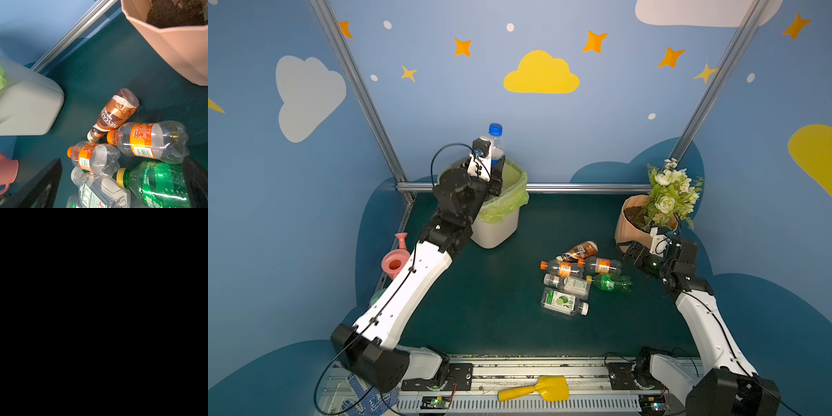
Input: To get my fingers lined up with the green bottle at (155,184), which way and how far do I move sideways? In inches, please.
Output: Right 2.3 inches
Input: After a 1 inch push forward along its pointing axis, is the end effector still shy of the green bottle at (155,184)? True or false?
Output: True
